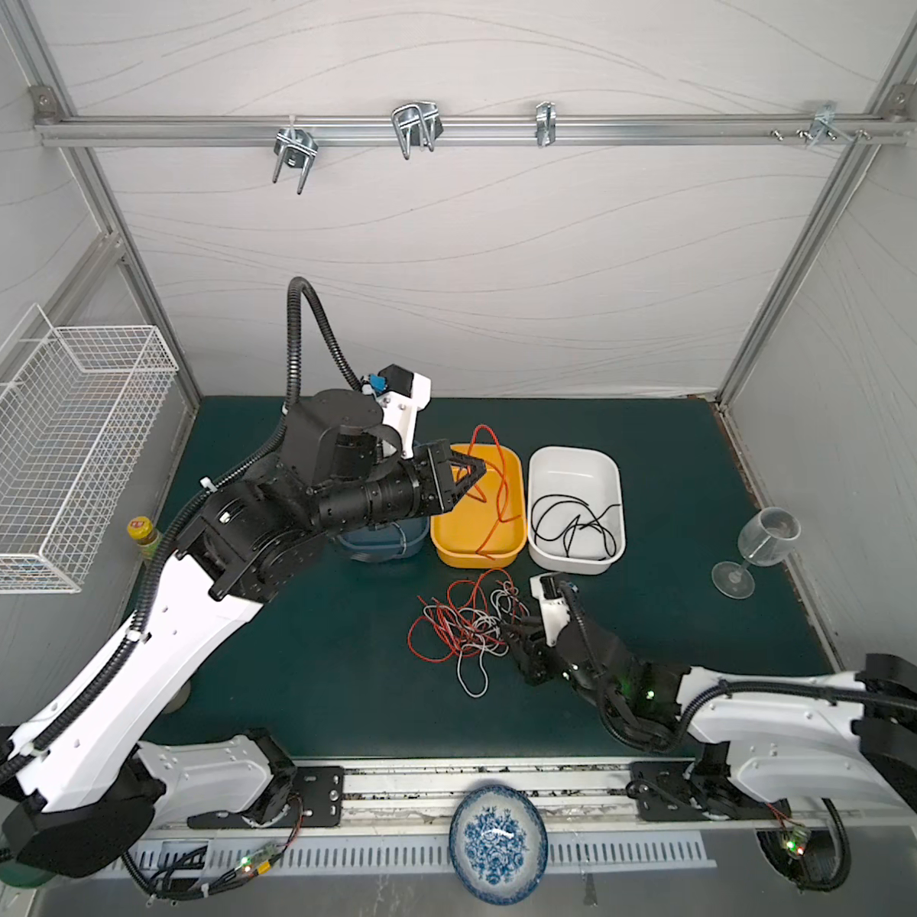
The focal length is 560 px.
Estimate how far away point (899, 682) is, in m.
0.47
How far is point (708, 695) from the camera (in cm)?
57.0
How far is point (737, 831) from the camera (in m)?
0.74
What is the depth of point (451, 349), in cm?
116.1
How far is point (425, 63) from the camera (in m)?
0.77
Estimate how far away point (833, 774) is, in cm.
52.9
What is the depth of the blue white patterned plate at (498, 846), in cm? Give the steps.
Edges: (448, 846), (548, 846)
Actual size: about 12.2 cm
Apparent size = 548 - 448 = 100 px
Distance = focal length * actual size / apparent size = 560 * 12.2 / 100 = 68.3 cm
